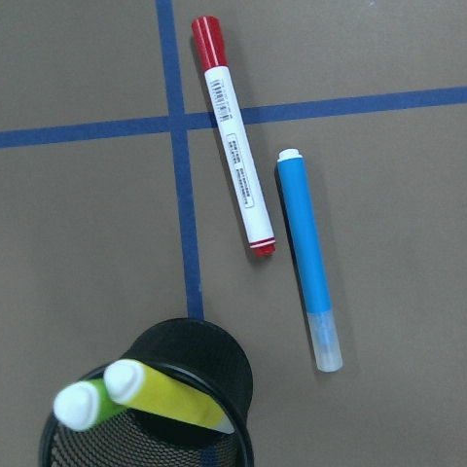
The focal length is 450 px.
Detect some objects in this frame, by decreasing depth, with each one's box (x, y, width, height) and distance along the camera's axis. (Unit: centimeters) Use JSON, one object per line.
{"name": "blue marker", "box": [277, 149, 65, 223], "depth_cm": 26.1}
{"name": "red and white marker", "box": [192, 16, 83, 240], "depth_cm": 26.1}
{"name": "yellow marker", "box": [104, 359, 130, 75], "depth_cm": 16.0}
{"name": "green marker", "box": [54, 378, 72, 53], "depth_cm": 14.8}

